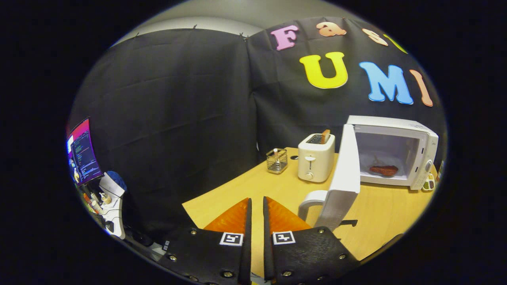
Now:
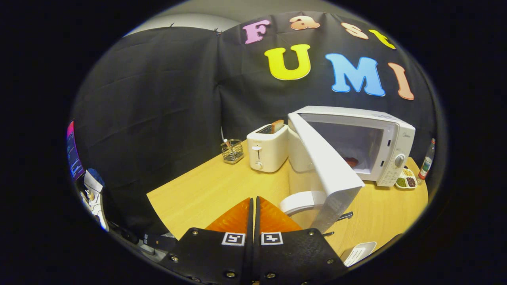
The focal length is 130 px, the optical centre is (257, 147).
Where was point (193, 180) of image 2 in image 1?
[236, 190]
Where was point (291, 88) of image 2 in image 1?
[329, 96]
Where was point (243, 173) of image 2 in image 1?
[290, 183]
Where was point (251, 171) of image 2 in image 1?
[299, 181]
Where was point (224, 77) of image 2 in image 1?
[259, 84]
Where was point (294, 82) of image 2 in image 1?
[332, 90]
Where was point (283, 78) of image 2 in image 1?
[322, 87]
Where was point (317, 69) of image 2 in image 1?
[352, 77]
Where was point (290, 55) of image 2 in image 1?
[326, 63]
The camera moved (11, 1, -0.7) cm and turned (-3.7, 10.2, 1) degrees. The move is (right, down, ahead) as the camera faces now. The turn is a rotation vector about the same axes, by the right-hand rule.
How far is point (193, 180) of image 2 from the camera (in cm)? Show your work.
Same point in image 1: (236, 190)
Lens distortion: too large to triangulate
Depth by eye ≈ 52.5 cm
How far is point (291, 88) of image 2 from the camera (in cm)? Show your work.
Same point in image 1: (329, 96)
Lens distortion: too large to triangulate
Depth by eye ≈ 71.0 cm
